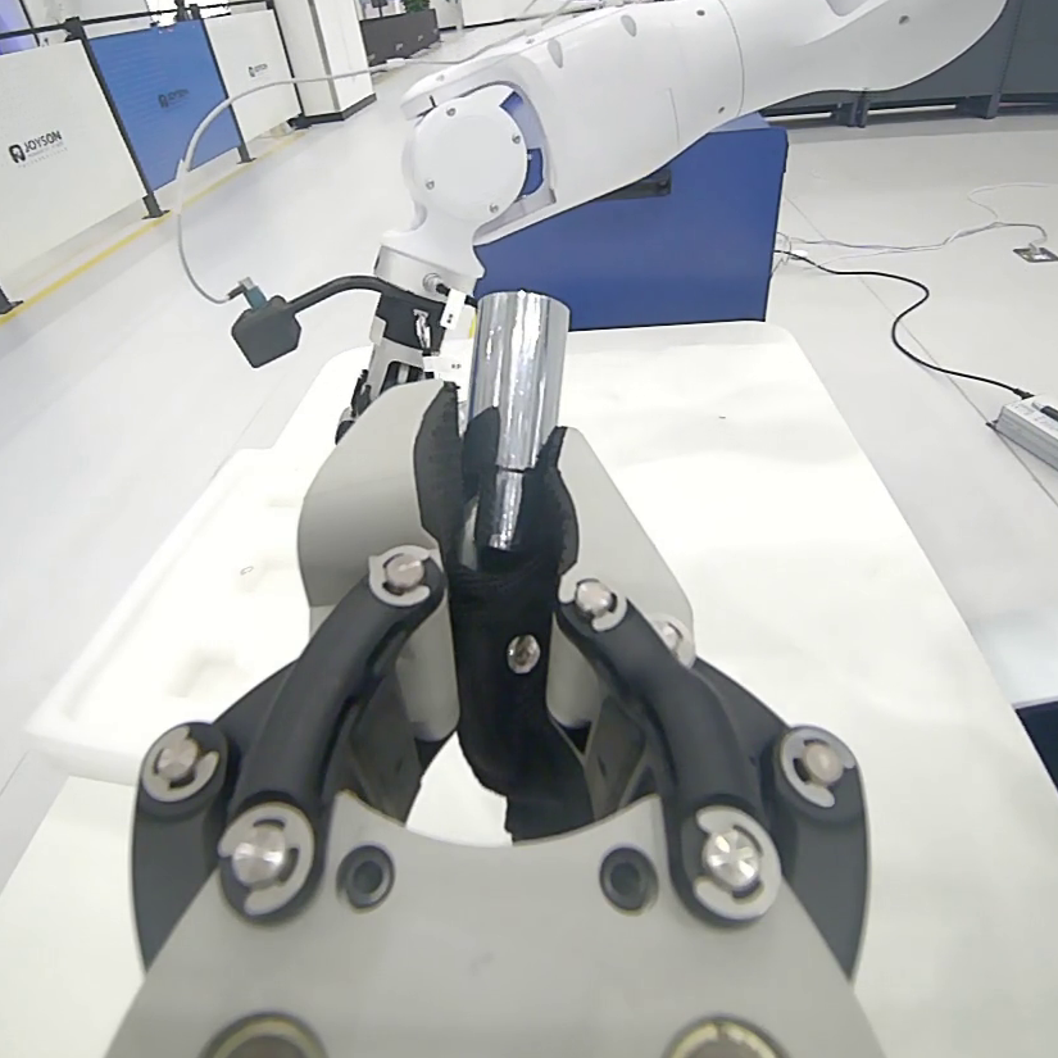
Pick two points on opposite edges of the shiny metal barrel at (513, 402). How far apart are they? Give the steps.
Real span ≈ 5.5 cm
Opposite edges: (498, 546), (525, 291)
Span in the image = √((525 - 498)² + (546 - 291)²) = 256 px
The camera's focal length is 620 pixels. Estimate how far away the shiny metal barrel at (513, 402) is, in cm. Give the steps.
Distance from the camera = focal length · real span / span in the image = 620 · 5.5 / 256 = 13.3 cm
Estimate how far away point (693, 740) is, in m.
0.070
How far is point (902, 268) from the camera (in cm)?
221.3
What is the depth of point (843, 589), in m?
0.436
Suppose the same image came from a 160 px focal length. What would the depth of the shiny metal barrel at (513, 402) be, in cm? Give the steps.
Distance from the camera = focal length · real span / span in the image = 160 · 5.5 / 256 = 3.4 cm
